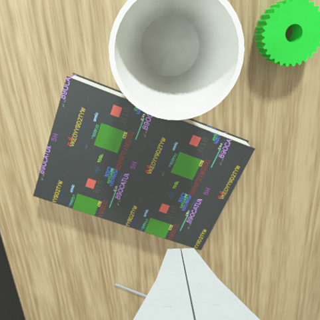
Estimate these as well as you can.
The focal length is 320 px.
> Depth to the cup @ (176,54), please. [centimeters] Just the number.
27.3
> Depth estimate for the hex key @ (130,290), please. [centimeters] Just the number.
36.9
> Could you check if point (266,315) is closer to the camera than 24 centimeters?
No
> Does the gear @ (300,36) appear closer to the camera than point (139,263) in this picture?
Yes
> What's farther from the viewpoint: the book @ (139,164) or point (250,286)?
point (250,286)
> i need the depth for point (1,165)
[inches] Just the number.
12.3
